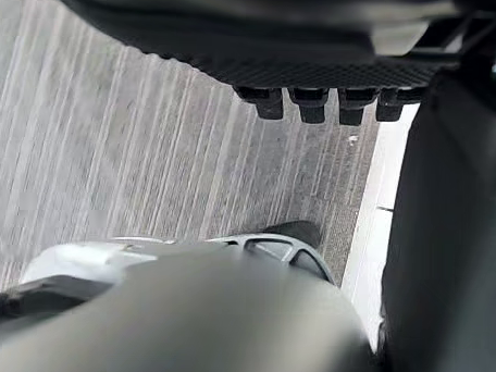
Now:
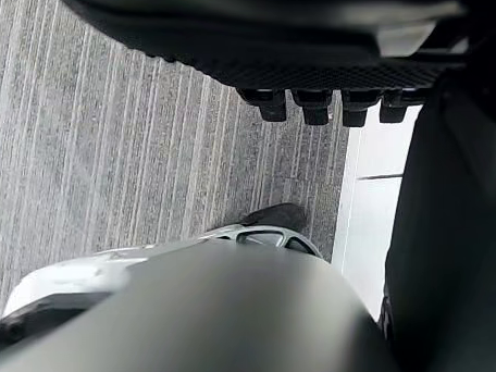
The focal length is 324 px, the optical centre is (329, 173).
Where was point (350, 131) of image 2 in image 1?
[374, 155]
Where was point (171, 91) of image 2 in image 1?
[202, 101]
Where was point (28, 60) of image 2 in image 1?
[67, 57]
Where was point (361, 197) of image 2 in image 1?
[379, 225]
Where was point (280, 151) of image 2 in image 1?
[302, 168]
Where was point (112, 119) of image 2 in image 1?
[143, 121]
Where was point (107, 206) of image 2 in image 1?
[129, 206]
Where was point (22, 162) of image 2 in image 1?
[51, 156]
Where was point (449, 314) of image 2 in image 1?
on the gripper
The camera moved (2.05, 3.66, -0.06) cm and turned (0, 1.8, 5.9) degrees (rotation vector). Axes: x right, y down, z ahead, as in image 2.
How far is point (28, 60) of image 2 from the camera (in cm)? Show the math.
In image 1: (67, 57)
Lens distortion: small
Corrected for the turn = (67, 57) rotated by (0, -1.8, -5.9) degrees = (39, 83)
Shift in y = 83 - 60 = 23 px
Pixels from centre = 83 - 173 = -90 px
Depth = (focal length * move down - pixels from centre * move ahead) / shift = (324 * 3.66 - (-90) * (-0.06)) / 23 = (1185.84 - 5.4) / 23 = 1180.44 / 23 = 51.3 cm
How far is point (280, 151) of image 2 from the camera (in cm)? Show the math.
In image 1: (302, 168)
Lens distortion: small
Corrected for the turn = (302, 168) rotated by (0, -1.8, -5.9) degrees = (291, 171)
Shift in y = 171 - 151 = 20 px
Pixels from centre = 171 - 173 = -2 px
Depth = (focal length * move down - pixels from centre * move ahead) / shift = (324 * 3.66 - (-2) * (-0.06)) / 20 = (1185.84 - 0.12) / 20 = 1185.72 / 20 = 59.3 cm
